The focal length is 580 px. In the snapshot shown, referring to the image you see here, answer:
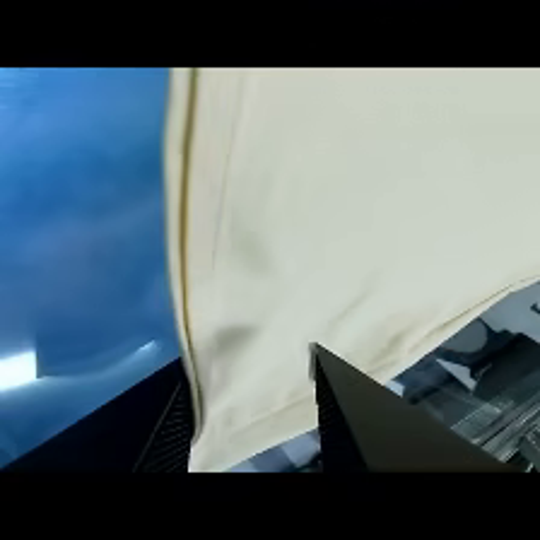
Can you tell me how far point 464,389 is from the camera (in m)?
0.46

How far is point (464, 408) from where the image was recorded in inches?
18.42

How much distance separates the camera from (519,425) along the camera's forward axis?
0.59 meters

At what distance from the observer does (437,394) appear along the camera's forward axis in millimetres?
440

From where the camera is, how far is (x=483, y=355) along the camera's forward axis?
0.47 m
